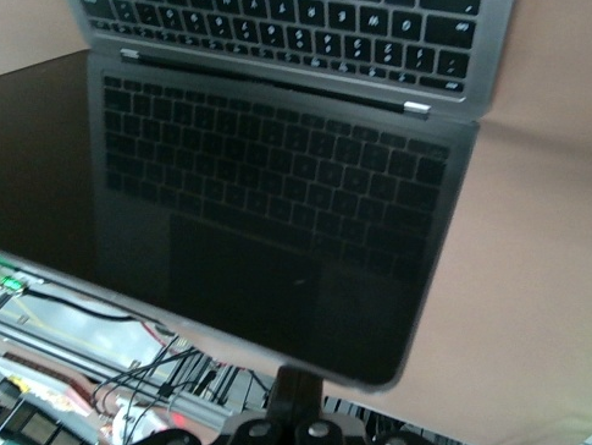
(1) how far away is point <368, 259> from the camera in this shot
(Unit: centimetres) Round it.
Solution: 18 cm.
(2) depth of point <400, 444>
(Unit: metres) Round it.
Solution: It's roughly 0.11 m from the lens.
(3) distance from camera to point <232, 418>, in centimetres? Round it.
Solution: About 13 cm.
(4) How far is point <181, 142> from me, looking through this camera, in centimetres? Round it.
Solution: Point <181, 142> sits about 25 cm away.
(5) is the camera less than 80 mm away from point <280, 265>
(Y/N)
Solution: N.
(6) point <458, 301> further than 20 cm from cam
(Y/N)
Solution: Y.
